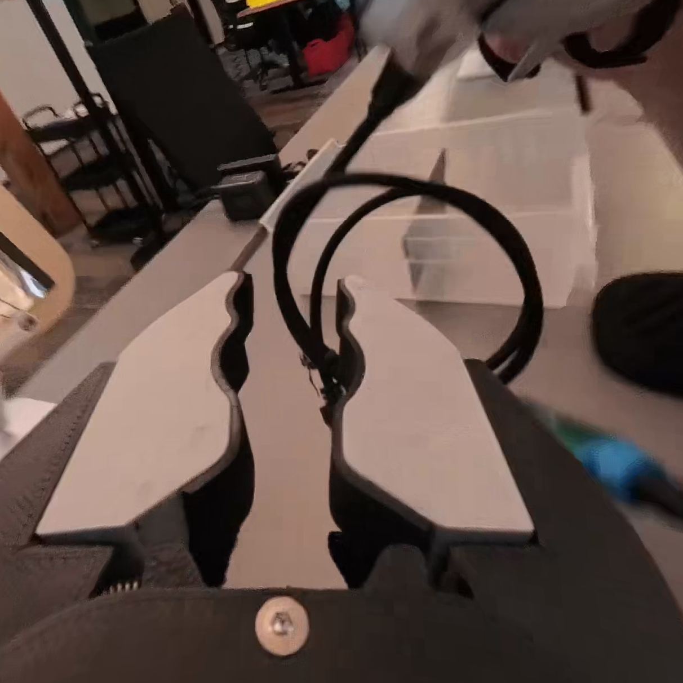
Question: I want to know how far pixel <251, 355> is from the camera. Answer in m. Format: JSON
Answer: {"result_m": 0.46}

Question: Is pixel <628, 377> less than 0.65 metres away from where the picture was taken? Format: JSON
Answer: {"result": true}

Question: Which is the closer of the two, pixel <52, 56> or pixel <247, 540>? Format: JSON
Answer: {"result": "pixel <247, 540>"}

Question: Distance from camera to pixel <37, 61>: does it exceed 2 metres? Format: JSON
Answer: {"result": true}

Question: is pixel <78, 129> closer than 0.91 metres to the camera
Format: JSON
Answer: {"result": false}

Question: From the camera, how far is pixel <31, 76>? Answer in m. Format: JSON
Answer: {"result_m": 4.01}

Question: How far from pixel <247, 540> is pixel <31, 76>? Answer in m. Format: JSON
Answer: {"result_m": 5.54}

